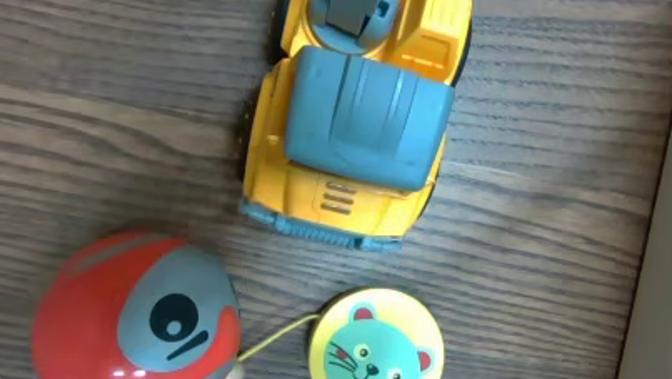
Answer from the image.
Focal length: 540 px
(1) what's the real distance the spot at (x=471, y=29) to the spot at (x=391, y=207)
Solution: About 9.2 cm
(2) How far does the camera sit from the spot at (x=117, y=65)?
Solution: About 19.5 cm
(3) Has the spot at (x=67, y=194) got more than 30 cm of space between it and the camera?
Solution: Nope
(4) what is distance of the spot at (x=391, y=207) to the camera
Solution: About 15.8 cm
(5) Work out how far the spot at (x=471, y=29) is from the camera's viewpoint.
Solution: About 21.0 cm
(6) From the camera, how far is the spot at (x=15, y=39)?
Solution: About 19.1 cm
(7) Does the spot at (x=456, y=181) sit beyond the 45 cm mark from the camera?
Solution: Nope
